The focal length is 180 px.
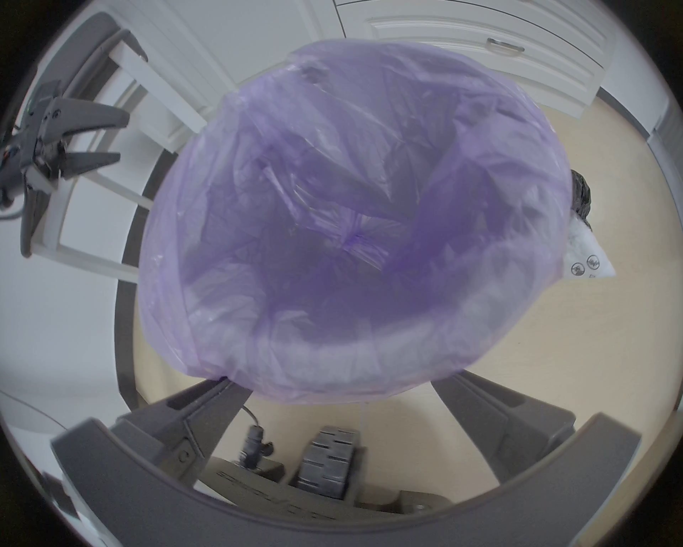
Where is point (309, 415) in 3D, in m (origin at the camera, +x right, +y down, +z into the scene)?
(-0.055, 0.245, 0.270)

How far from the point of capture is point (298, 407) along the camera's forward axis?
10.99 inches

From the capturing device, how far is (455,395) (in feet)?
0.213

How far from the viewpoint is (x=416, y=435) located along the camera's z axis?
0.221m

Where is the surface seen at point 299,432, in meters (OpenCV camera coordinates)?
(-0.076, 0.287, 0.267)

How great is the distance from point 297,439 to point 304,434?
0.063 feet

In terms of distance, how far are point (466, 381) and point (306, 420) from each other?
1.047 ft

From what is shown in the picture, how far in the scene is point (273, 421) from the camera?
28.3 centimetres

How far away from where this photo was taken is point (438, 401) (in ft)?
0.742

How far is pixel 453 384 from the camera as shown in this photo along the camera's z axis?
0.221 feet

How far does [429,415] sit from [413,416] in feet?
0.082

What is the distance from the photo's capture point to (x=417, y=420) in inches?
8.95

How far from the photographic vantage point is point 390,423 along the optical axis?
0.237 m

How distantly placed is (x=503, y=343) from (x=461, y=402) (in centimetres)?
25.8

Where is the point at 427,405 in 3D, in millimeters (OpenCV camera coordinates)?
(131, 200, 229)

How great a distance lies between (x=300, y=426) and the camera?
0.269m
